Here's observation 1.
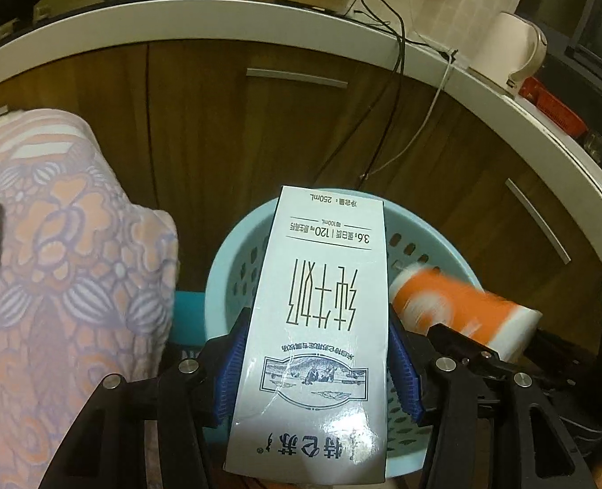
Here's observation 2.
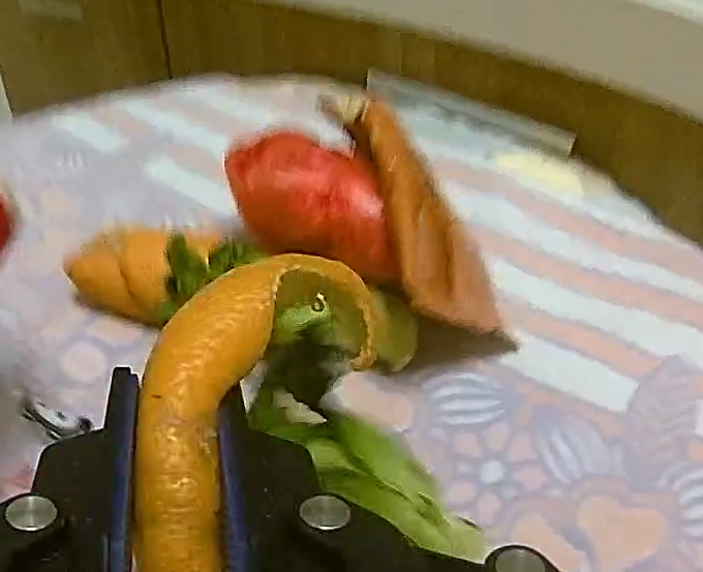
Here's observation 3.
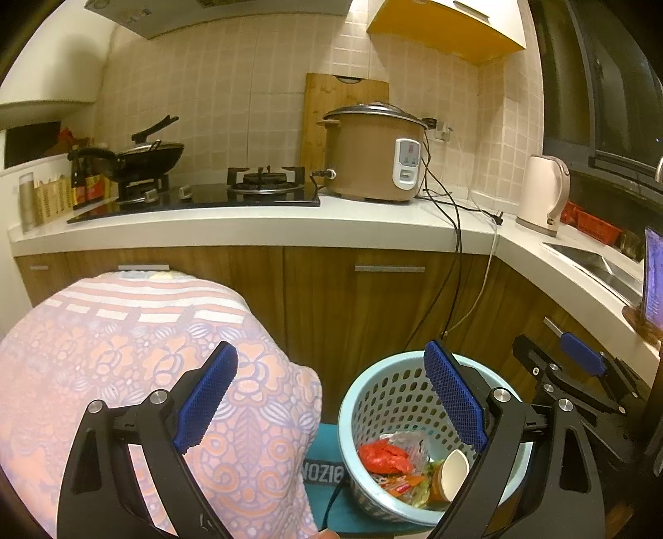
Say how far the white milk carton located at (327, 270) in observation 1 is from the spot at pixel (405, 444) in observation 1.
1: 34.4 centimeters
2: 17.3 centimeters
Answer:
2
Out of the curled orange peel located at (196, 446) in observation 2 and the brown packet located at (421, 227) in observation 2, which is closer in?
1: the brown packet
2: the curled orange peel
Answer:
2
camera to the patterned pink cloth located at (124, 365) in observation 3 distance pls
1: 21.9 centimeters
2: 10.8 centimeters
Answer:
1
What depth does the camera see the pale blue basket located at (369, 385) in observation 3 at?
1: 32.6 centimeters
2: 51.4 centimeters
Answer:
1
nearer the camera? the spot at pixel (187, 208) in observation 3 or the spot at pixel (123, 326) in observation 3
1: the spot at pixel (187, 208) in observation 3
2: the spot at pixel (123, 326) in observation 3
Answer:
2
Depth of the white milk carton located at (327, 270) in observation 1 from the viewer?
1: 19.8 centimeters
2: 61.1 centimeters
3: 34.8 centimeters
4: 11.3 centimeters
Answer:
4
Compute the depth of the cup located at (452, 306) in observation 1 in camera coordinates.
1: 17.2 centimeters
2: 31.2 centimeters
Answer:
1
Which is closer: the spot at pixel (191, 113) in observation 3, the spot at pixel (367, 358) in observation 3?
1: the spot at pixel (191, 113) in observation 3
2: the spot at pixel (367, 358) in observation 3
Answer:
2
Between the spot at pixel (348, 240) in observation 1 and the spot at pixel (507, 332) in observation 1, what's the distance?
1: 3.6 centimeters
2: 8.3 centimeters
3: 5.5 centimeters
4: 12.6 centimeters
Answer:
4
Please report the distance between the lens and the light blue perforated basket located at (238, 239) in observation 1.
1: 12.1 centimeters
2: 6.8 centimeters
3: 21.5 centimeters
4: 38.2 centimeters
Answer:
3
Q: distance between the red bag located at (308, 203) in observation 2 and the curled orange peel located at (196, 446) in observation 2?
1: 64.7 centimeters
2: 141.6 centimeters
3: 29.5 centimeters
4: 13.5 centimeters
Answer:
4
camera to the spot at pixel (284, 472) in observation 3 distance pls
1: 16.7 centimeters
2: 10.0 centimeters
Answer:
1
